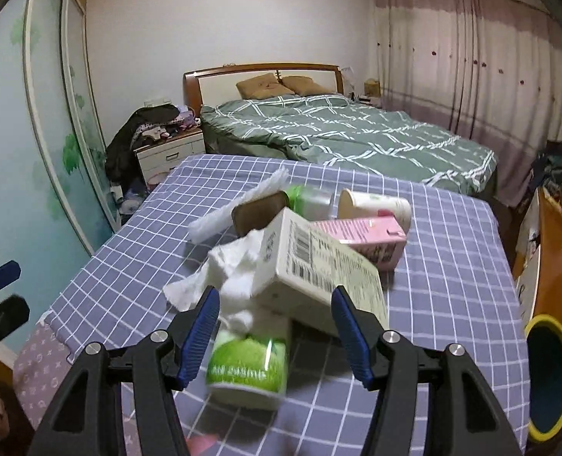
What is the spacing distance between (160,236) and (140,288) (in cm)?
9.4

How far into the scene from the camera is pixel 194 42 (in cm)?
157.1

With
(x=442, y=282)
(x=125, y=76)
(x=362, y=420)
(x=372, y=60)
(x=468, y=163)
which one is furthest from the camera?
(x=372, y=60)

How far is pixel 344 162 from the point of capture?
0.893m

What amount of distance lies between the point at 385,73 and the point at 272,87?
173.7cm

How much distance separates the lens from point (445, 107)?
2.011 meters

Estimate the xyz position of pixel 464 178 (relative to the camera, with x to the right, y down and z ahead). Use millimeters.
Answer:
(816, -225, 796)

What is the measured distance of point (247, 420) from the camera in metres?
0.130

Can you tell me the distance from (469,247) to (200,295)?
354mm

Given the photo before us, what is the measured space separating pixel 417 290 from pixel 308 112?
5.922ft

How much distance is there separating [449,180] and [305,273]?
3.000ft

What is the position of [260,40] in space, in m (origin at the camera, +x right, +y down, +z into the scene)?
(-0.199, -1.953, 1.861)

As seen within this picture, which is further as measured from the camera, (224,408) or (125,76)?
(125,76)

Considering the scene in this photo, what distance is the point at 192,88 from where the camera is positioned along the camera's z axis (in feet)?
5.786

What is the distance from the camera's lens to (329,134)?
3.905 feet

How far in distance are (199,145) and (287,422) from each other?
1.964 meters

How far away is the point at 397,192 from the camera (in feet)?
1.149

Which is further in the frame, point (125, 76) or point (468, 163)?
point (125, 76)

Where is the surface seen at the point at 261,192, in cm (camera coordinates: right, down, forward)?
(-2.3, -4.2, 27.3)

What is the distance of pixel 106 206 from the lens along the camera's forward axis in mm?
1296

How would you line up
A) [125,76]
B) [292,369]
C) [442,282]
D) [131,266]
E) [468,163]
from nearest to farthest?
1. [292,369]
2. [442,282]
3. [131,266]
4. [468,163]
5. [125,76]

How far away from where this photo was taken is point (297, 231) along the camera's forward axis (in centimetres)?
16.7

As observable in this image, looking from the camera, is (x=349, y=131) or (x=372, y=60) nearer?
(x=349, y=131)
